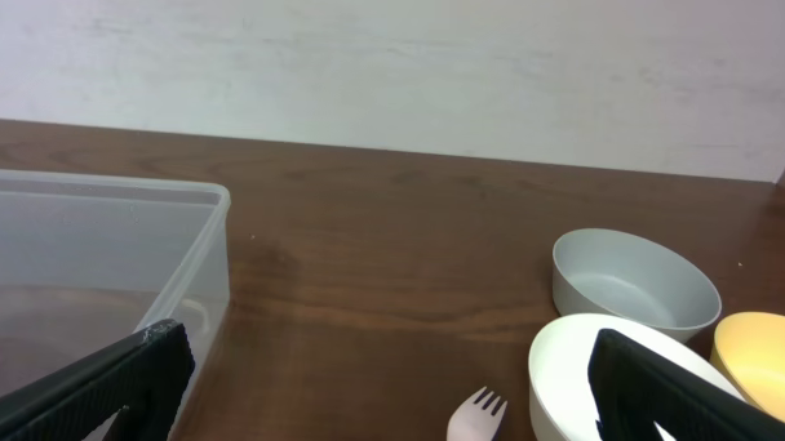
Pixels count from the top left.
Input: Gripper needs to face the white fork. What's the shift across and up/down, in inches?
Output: Right 2.3 inches; down 6.0 inches.
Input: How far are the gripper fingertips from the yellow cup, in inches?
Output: 13.6 inches.
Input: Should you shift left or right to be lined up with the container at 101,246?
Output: Left.
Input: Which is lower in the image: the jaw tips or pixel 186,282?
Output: The jaw tips.
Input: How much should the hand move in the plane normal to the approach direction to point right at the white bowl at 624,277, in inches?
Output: Right 8.6 inches; down 5.8 inches.
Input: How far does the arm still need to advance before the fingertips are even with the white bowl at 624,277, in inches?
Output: 9.9 inches.
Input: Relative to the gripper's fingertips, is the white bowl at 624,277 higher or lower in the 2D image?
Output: Higher.
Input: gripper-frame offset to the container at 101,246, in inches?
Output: Left 8.9 inches; down 3.7 inches; forward 8.5 inches.
